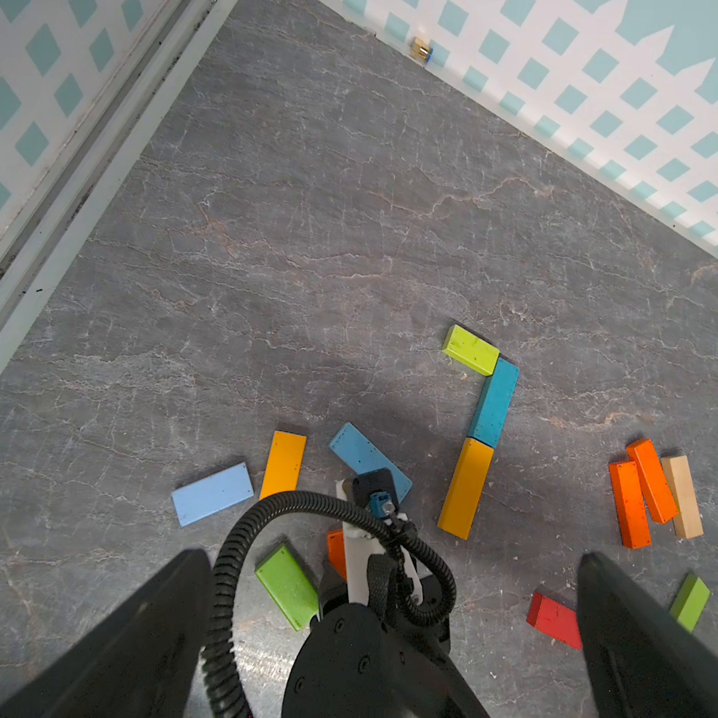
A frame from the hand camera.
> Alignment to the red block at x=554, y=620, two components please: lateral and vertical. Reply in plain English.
Move 168 mm to the right and 331 mm down to align with the red block at x=554, y=620.
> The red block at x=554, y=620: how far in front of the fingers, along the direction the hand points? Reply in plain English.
186 mm from the fingertips.
